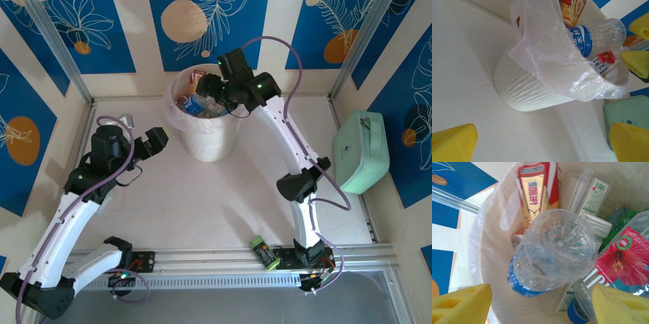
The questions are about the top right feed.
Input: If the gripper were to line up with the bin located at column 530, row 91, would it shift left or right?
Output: Left
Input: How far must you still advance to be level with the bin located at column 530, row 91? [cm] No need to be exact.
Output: Approx. 19 centimeters
